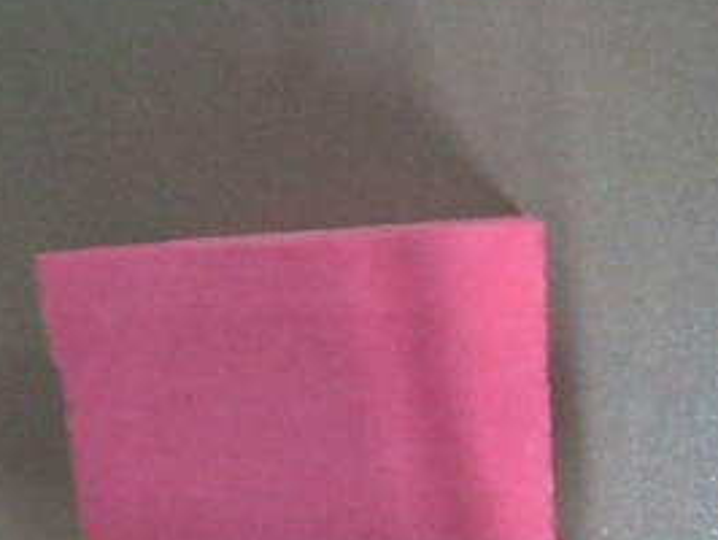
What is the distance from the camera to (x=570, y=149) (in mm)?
175

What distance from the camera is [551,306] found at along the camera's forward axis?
0.18 m

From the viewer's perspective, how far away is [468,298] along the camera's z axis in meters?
0.12

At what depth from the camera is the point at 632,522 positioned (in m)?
0.18

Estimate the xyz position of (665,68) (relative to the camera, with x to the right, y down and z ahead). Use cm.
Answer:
(5.0, -3.3, 17.2)

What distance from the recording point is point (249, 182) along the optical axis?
0.18 metres

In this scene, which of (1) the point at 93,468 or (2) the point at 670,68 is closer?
(1) the point at 93,468

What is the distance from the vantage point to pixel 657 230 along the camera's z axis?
17.4 centimetres

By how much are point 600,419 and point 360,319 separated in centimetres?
7.4

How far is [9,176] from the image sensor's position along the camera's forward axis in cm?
18.7

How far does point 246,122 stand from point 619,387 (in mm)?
77

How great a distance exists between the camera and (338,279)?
0.392ft

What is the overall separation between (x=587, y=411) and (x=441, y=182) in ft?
0.15

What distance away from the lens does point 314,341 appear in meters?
0.12

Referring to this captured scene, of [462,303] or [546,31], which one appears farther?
[546,31]

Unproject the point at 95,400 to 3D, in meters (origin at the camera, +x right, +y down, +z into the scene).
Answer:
(-0.030, 0.015, 0.124)

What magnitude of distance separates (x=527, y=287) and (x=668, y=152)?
0.221 feet

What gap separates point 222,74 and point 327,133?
20mm

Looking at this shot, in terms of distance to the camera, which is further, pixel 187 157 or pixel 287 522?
pixel 187 157

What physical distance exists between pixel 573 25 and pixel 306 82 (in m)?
0.04

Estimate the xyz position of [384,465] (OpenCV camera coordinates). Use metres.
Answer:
(0.003, 0.023, 0.120)
